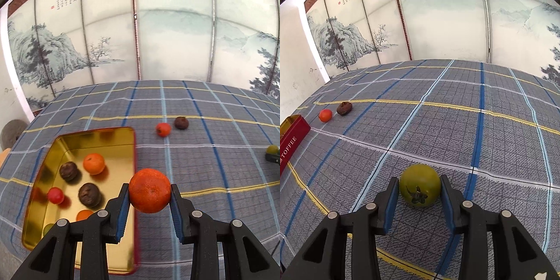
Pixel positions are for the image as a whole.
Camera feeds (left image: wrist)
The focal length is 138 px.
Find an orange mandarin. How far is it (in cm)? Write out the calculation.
Position in the image: (149, 190)
Opposite edges: (128, 190), (171, 190)
Span in pixels = 171 - 128 = 43 px
Actual span: about 3.2 cm
Depth = focal length * actual span / span in pixels = 138 * 3.2 / 43 = 10.3 cm
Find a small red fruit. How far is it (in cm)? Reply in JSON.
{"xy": [163, 129], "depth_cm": 28.8}
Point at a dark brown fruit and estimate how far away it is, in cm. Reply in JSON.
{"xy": [181, 122], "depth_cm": 31.0}
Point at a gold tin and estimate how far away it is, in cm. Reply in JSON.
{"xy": [94, 140], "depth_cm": 27.2}
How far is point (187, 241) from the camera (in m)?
0.061
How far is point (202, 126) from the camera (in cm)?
32.7
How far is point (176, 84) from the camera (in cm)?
53.2
